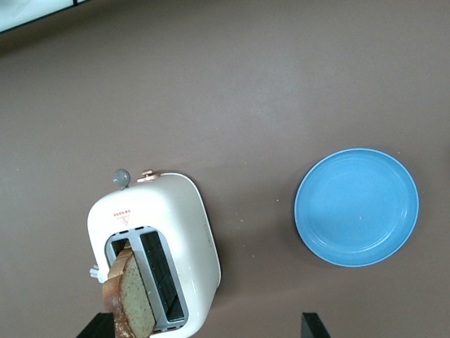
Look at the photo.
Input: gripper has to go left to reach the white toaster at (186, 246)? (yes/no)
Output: Yes
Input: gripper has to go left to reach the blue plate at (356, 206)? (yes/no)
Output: No
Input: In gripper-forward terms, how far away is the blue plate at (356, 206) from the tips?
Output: Around 372mm forward.
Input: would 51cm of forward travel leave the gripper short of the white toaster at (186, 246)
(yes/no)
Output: No
